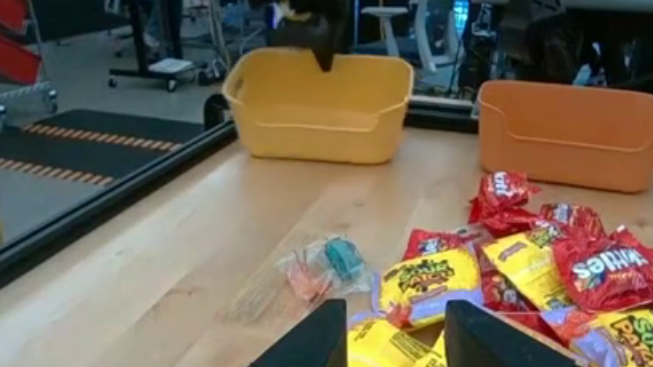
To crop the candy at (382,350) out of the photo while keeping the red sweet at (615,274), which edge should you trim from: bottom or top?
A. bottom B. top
A
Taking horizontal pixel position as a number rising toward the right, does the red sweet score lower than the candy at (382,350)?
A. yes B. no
B
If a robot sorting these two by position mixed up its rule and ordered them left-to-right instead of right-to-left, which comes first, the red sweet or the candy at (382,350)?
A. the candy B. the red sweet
A
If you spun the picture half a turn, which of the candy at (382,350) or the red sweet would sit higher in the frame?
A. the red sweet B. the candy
B
